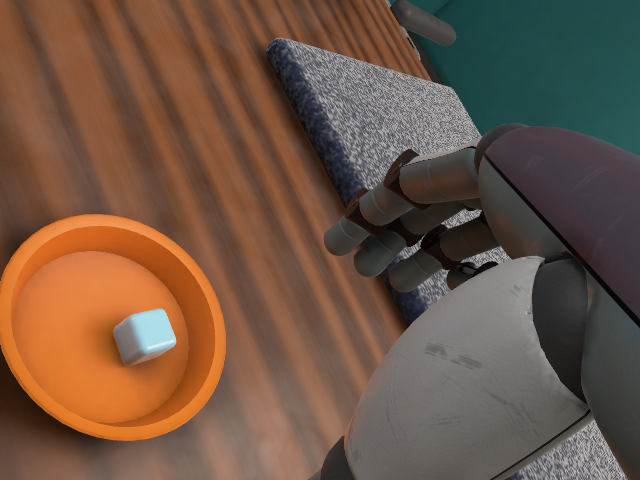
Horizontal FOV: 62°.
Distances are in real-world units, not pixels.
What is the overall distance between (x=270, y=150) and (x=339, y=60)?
8.22 inches

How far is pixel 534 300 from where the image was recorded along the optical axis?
81mm

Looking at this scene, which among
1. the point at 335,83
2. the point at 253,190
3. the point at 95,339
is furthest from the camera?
the point at 335,83

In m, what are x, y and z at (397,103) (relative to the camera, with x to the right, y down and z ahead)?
(0.106, -0.187, 0.722)

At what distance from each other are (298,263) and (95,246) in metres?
0.18

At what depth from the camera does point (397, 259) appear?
0.52 meters

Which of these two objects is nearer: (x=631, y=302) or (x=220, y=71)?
(x=631, y=302)

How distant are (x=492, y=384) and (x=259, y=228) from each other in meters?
0.37

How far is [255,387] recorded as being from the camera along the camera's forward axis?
14.04 inches

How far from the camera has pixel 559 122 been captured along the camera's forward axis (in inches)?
126.78

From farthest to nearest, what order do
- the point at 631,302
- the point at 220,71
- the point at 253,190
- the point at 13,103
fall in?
the point at 220,71, the point at 253,190, the point at 13,103, the point at 631,302

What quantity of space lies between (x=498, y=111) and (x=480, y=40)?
47.7 cm

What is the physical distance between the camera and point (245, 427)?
0.34 m

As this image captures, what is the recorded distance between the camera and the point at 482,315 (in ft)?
0.27

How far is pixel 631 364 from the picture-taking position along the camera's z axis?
0.06 m

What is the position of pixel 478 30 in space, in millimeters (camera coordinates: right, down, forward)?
(1029, -1360, 3426)

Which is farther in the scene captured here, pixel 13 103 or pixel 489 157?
pixel 13 103

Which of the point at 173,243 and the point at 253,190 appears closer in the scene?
the point at 173,243

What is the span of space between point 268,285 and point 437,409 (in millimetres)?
334

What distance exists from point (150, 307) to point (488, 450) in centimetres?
27.4

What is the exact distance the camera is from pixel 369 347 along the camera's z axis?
0.47 meters

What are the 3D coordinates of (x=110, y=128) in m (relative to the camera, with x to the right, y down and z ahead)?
(-0.149, -0.079, 0.374)

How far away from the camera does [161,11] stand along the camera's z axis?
48.7cm
